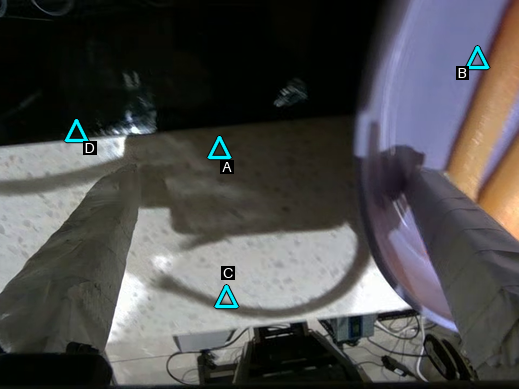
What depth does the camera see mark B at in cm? 11.9 centimeters
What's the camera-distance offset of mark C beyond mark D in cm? 4.1 centimeters
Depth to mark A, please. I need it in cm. 13.3 centimeters
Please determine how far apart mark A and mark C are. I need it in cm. 7.1 centimeters
